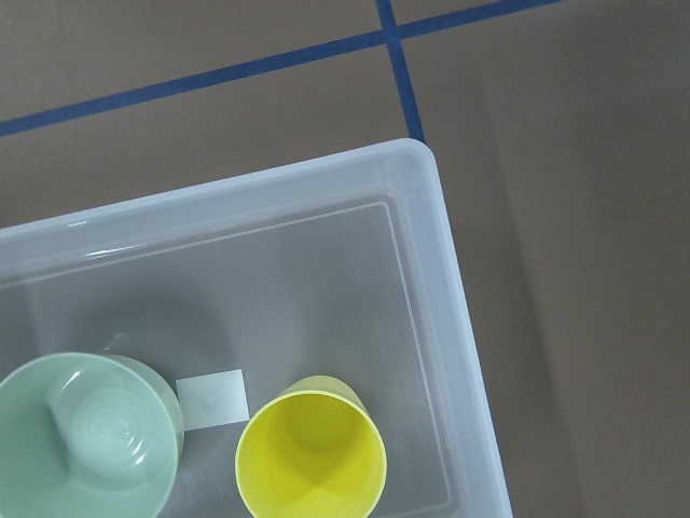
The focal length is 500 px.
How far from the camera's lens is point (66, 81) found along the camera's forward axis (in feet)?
1.127

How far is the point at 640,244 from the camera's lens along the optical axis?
0.344m

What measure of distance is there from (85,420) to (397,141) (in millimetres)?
274

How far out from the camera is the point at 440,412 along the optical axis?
33.9 centimetres

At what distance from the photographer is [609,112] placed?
0.345 meters

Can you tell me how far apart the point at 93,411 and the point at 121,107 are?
20.7cm

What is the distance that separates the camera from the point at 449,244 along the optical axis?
23.9cm

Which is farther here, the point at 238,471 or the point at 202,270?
the point at 202,270

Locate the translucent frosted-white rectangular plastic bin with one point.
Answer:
[433, 270]

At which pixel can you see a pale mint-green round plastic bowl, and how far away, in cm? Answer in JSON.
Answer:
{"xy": [86, 431], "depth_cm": 33.3}

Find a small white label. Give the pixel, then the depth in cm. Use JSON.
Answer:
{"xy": [212, 396], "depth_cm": 33.9}

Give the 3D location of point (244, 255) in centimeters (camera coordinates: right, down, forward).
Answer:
(-6.9, -0.5, 34.1)

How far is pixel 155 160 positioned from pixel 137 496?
221 millimetres

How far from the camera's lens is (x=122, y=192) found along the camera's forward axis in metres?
0.343

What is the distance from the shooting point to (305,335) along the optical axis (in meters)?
0.341

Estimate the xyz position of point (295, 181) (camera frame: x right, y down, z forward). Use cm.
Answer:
(-2.6, -4.3, 26.6)

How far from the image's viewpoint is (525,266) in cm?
34.3

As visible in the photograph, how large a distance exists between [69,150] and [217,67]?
0.116m

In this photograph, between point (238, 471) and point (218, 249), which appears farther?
point (218, 249)
